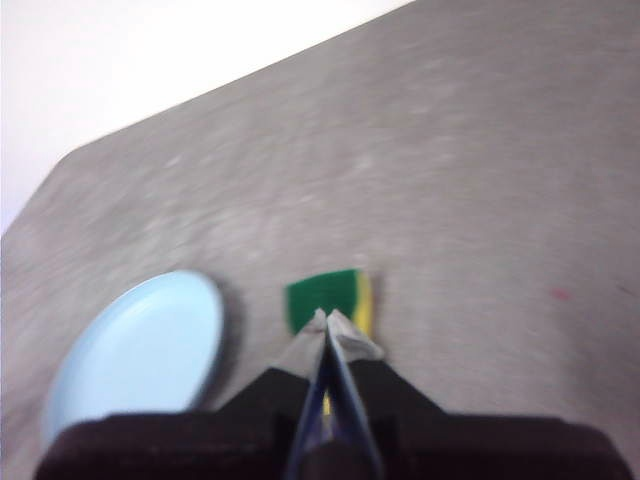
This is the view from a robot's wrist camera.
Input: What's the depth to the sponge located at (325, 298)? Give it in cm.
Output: The sponge located at (325, 298) sits about 34.6 centimetres away.
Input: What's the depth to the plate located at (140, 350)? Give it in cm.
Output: The plate located at (140, 350) sits about 46.0 centimetres away.
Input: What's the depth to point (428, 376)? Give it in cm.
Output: Point (428, 376) sits about 30.8 centimetres away.
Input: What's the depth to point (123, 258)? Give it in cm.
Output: Point (123, 258) sits about 60.4 centimetres away.
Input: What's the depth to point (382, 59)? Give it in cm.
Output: Point (382, 59) sits about 61.8 centimetres away.
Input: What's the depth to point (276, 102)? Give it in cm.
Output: Point (276, 102) sits about 68.9 centimetres away.
